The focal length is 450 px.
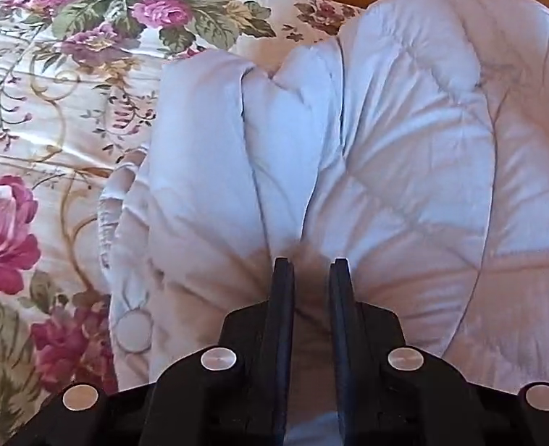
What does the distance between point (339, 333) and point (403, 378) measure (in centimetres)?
2.2

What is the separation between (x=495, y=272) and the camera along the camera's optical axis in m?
0.132

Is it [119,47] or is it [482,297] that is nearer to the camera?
[482,297]

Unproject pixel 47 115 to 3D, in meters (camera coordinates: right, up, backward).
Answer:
(-0.138, 0.060, -0.240)

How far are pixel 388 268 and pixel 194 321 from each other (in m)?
0.058

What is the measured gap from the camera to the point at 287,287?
0.357 feet

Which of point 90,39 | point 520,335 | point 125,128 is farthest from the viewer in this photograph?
point 90,39

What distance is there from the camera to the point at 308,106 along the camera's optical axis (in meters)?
0.145

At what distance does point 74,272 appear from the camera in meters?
0.183

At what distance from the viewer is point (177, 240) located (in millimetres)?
124

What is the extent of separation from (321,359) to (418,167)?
73 mm

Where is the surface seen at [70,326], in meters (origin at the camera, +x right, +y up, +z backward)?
(-0.083, -0.044, -0.166)

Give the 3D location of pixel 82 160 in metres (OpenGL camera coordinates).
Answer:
(-0.105, 0.031, -0.227)

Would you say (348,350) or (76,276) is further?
(76,276)

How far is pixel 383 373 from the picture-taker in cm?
7.9

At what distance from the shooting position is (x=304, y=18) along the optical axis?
39.4 centimetres

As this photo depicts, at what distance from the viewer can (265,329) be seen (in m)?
0.094

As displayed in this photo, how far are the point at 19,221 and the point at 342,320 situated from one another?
16.7 centimetres

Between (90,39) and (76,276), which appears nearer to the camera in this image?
(76,276)

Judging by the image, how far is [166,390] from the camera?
0.242ft

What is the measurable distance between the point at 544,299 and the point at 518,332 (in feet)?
0.054

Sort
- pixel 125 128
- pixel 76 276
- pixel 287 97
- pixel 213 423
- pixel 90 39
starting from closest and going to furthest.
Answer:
pixel 213 423 < pixel 287 97 < pixel 76 276 < pixel 125 128 < pixel 90 39

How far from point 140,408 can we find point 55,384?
0.310 ft
